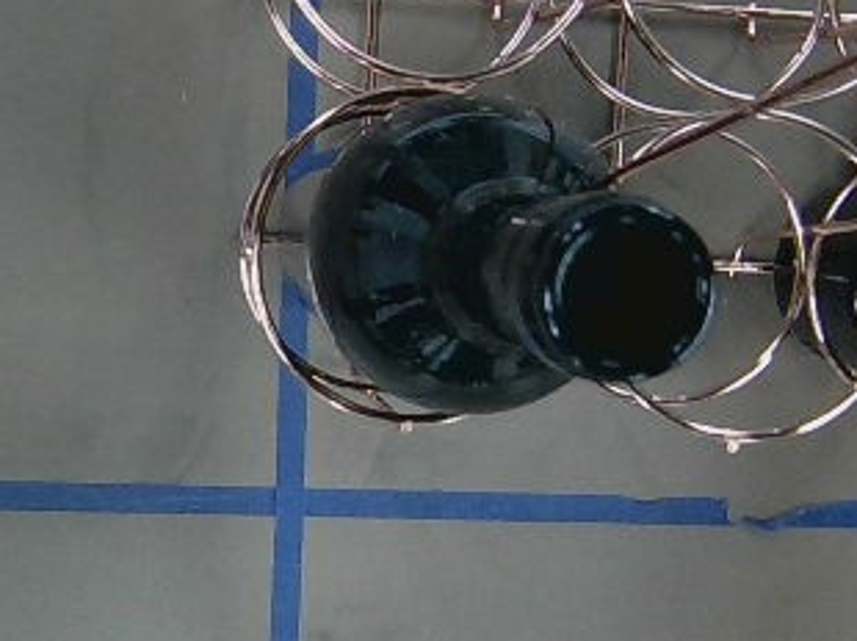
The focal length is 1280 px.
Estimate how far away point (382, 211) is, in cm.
27.0
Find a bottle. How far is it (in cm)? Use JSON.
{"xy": [485, 274], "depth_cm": 22.0}
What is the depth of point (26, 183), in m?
0.433
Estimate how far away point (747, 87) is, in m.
0.444
